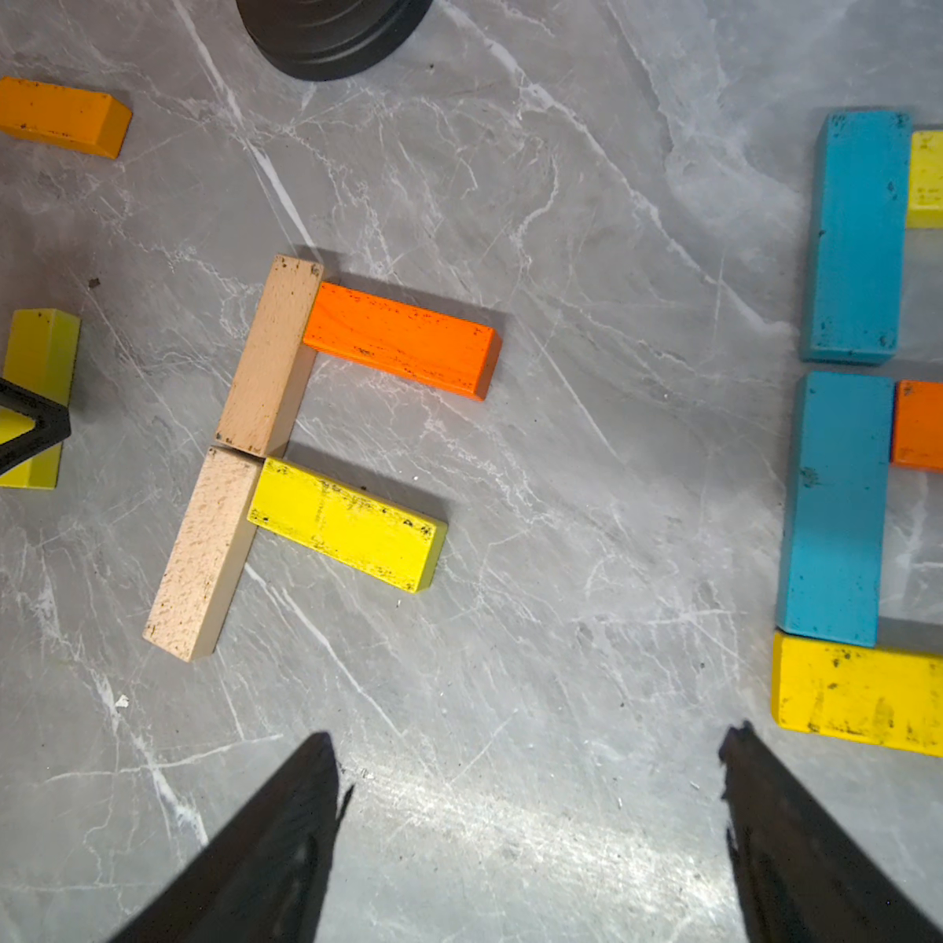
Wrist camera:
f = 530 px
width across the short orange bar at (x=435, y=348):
1.1 inches
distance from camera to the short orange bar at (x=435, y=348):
9.2 inches
